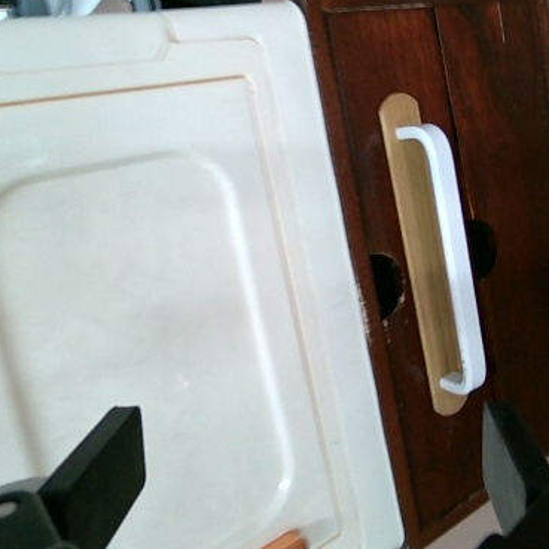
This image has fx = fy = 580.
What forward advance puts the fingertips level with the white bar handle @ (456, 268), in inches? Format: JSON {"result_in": 6.6}
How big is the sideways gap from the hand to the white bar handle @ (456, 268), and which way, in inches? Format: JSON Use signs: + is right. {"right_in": 2.8}
